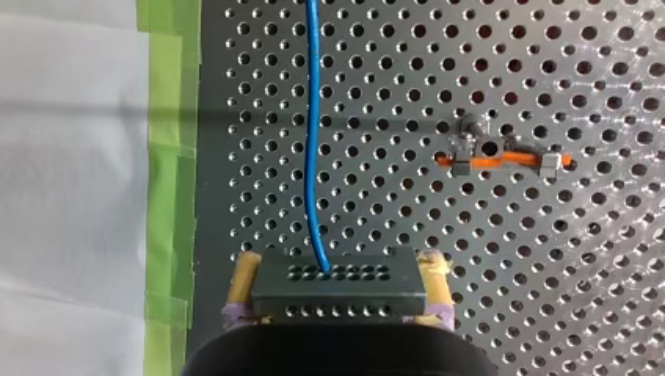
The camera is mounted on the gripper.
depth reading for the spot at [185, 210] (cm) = 37.0
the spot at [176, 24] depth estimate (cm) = 33.9
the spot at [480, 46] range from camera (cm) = 29.8
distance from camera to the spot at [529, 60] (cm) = 29.3
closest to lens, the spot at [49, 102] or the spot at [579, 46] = spot at [579, 46]
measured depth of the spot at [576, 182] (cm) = 30.3
